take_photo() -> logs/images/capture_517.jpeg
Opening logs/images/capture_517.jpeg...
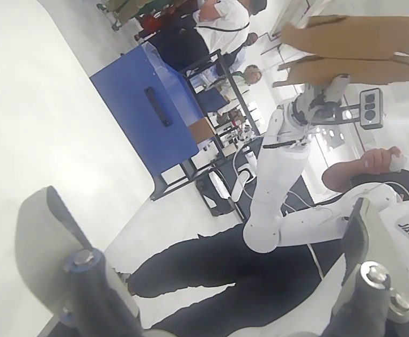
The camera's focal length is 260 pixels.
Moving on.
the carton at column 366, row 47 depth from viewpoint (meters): 0.266
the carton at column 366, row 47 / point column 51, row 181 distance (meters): 0.498
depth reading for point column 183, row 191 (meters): 3.169
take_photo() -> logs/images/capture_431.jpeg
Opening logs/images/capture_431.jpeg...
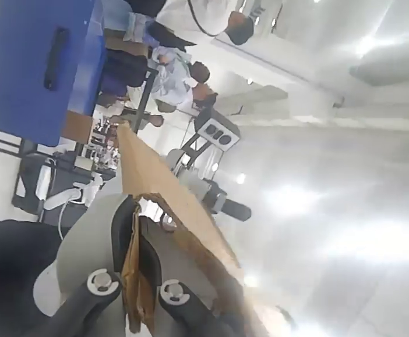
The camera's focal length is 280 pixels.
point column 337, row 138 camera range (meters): 5.978
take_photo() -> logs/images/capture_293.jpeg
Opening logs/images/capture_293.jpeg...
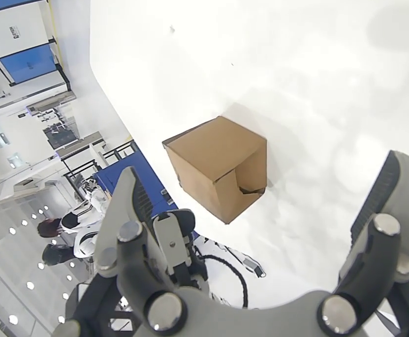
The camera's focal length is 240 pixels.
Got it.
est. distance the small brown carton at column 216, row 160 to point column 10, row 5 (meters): 4.951
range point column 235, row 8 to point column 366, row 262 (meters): 0.214
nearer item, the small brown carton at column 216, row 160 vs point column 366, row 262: point column 366, row 262
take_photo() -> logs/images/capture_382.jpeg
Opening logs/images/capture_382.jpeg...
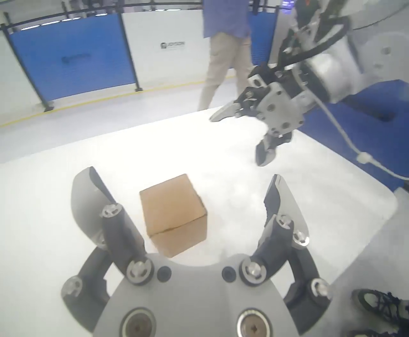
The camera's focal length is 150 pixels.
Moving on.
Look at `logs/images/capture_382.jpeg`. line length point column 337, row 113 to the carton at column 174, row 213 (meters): 0.629
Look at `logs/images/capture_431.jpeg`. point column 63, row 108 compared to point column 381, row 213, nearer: point column 63, row 108
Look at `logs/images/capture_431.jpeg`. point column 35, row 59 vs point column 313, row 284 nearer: point column 35, row 59
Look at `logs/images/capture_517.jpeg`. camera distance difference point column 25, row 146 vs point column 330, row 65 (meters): 0.144
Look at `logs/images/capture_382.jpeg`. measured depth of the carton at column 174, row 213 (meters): 0.202
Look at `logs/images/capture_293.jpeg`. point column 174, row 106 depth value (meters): 0.401
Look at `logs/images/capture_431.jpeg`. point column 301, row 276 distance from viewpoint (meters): 5.348
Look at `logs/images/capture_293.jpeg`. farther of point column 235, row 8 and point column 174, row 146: point column 174, row 146
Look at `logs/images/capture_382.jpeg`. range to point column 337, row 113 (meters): 0.489
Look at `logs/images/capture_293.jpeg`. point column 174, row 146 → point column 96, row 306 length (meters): 0.199
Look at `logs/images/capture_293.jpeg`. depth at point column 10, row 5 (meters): 3.533
